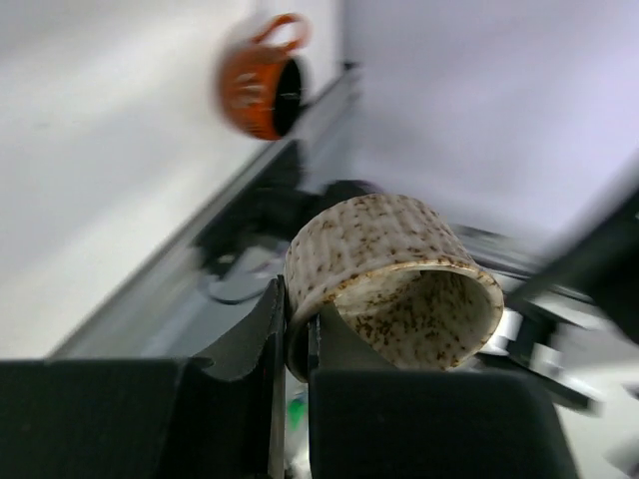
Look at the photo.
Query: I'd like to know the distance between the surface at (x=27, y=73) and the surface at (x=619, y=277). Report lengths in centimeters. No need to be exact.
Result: 33 centimetres
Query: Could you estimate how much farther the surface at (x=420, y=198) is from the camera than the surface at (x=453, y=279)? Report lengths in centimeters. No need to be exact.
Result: 59 centimetres
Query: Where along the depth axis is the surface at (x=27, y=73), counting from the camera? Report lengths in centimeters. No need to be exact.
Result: 21 centimetres
